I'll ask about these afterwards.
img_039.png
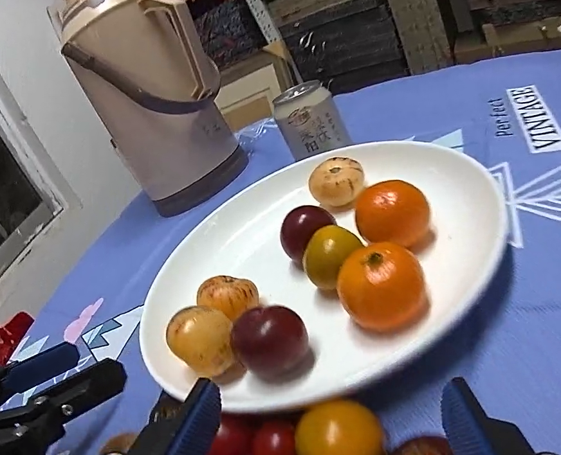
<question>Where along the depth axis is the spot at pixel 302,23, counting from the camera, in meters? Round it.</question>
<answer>About 1.30m.</answer>
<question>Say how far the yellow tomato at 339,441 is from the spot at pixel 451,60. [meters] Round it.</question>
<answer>About 1.35m.</answer>
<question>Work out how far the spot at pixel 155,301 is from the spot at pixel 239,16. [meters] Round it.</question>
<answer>About 1.42m.</answer>
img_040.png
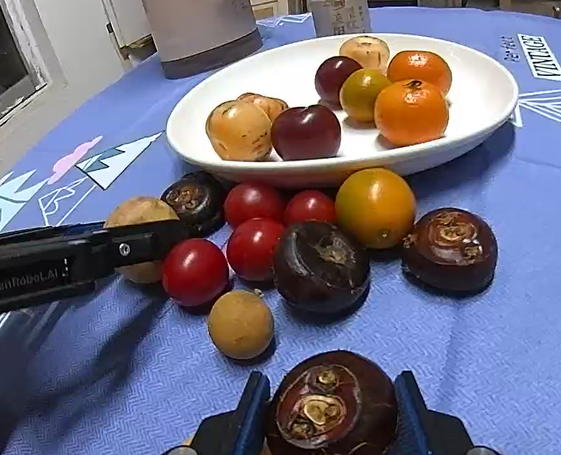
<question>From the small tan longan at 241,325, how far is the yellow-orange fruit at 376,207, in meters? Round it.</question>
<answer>About 0.07m.</answer>
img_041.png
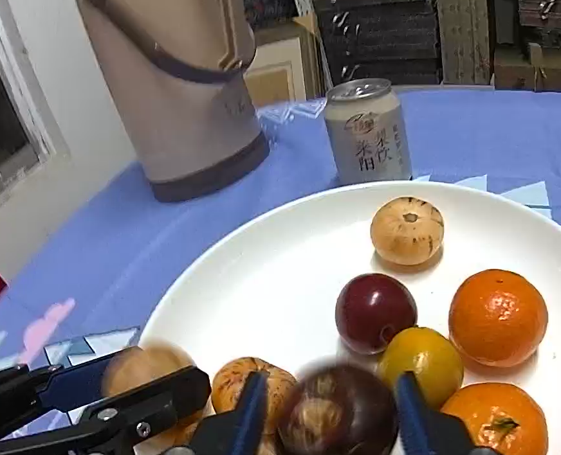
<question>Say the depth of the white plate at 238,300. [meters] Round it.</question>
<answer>About 0.25m.</answer>
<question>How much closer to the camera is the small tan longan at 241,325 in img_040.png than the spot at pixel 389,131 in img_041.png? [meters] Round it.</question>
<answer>0.15m.</answer>
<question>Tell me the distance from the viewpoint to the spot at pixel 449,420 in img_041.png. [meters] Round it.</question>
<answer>About 0.08m.</answer>
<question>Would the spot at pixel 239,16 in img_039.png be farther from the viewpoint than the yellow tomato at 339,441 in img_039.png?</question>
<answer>Yes.</answer>
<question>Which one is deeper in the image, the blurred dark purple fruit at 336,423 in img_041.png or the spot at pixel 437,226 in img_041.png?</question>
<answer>The spot at pixel 437,226 in img_041.png.</answer>
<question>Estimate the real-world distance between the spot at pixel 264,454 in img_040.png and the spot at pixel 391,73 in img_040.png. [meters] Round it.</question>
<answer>About 0.26m.</answer>
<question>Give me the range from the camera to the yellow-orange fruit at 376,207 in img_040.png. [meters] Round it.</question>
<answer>About 0.17m.</answer>
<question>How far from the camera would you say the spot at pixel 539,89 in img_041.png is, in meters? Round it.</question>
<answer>About 0.97m.</answer>
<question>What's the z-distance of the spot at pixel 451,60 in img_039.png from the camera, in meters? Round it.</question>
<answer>About 1.18m.</answer>
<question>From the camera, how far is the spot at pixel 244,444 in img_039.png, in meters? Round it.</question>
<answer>About 0.17m.</answer>
